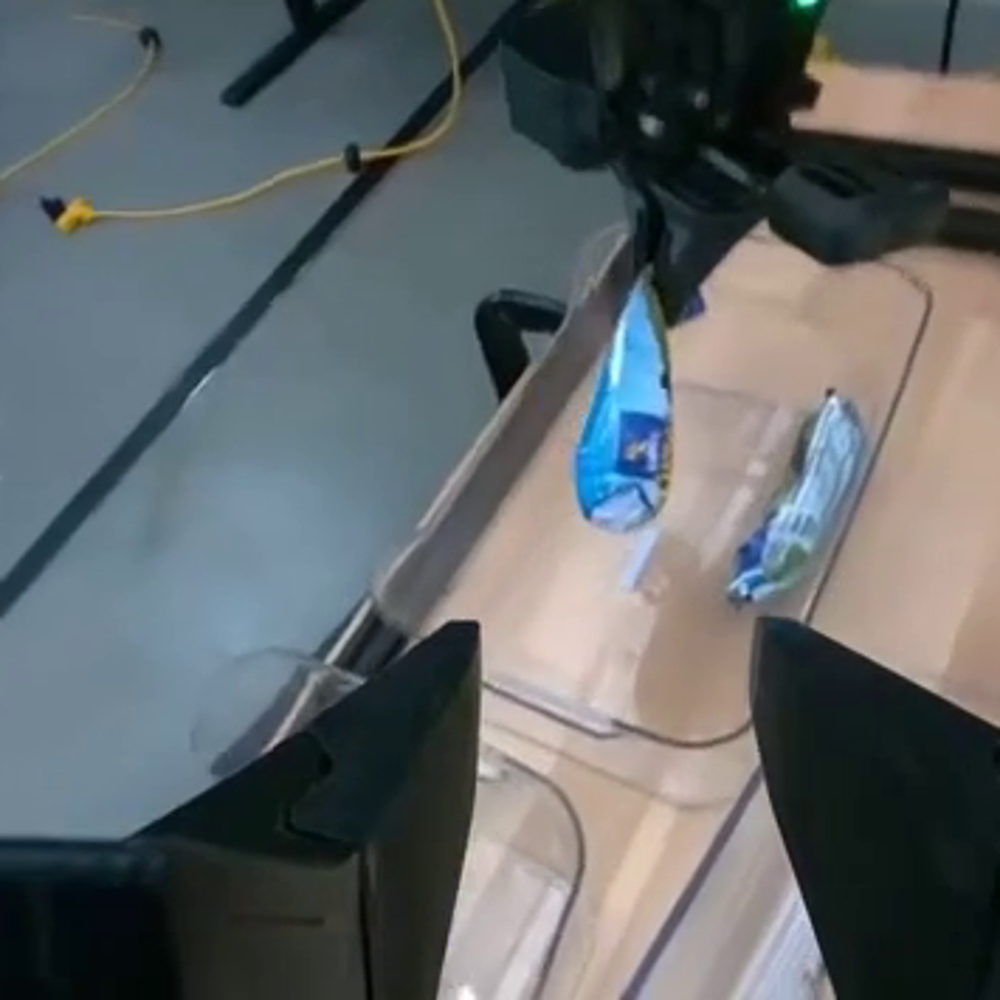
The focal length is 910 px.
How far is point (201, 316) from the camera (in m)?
2.06
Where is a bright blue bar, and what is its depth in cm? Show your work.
Position in the image: (626, 440)
Endpoints: (610, 531), (650, 289)
Size in the image = sqrt((650 - 610)**2 + (531 - 289)**2) = 245 px
True size ~ 9.9 cm
Depth = focal length * true size / size in the image = 910 * 9.9 / 245 = 36.8 cm
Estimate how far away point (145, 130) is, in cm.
259.6
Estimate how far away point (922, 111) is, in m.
0.63
